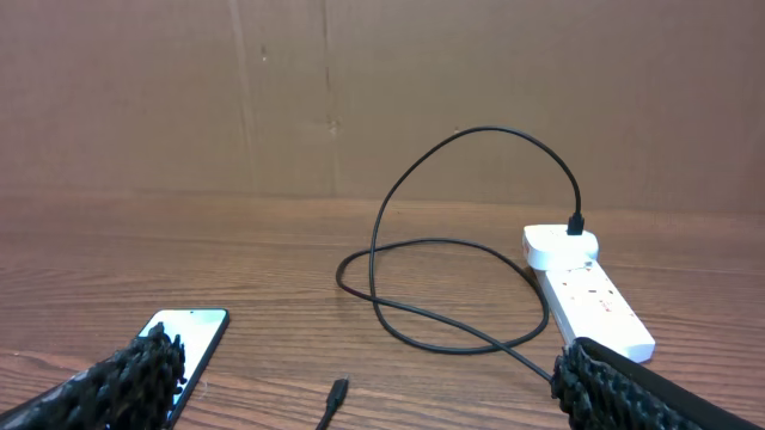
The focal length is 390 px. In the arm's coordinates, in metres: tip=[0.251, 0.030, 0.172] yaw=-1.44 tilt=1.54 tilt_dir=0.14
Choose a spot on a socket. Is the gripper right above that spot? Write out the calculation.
Socket: at (585, 293)
Spot straight below the gripper: below the picture
Offset right in the picture ~ 0.184 m
Offset up in the picture ~ 0.220 m
Picture right, in the arm's axes = (cos(yaw), sin(yaw)) = (cos(-1.44), sin(-1.44)) = (0.130, -0.991)
Picture up, in the arm's axes = (-sin(yaw), cos(yaw)) = (0.991, 0.130)
Move = offset right * picture right + offset up * picture up = 0.184 * (0.130, -0.991) + 0.220 * (0.991, 0.130) = (0.242, -0.154) m
New position = tip + move = (0.251, 0.030) + (0.242, -0.154) = (0.493, -0.124) m
Distance to move = sqrt(0.242**2 + (-0.154)**2) = 0.287 m
Lined up (within 0.02 m)? 0.287 >= 0.02, so no
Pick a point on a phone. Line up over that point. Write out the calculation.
Phone: at (191, 338)
Spot straight below the gripper: below the picture
Offset right in the picture ~ -0.175 m
Offset up in the picture ~ 0.190 m
Picture right, in the arm's axes = (cos(yaw), sin(yaw)) = (cos(-1.44), sin(-1.44)) = (0.130, -0.991)
Picture up, in the arm's axes = (-sin(yaw), cos(yaw)) = (0.991, 0.130)
Move = offset right * picture right + offset up * picture up = -0.175 * (0.130, -0.991) + 0.190 * (0.991, 0.130) = (0.166, 0.198) m
New position = tip + move = (0.251, 0.030) + (0.166, 0.198) = (0.417, 0.228) m
Distance to move = sqrt(0.166**2 + 0.198**2) = 0.258 m
Lined up before the move (within 0.02 m)? 0.258 >= 0.02, so no
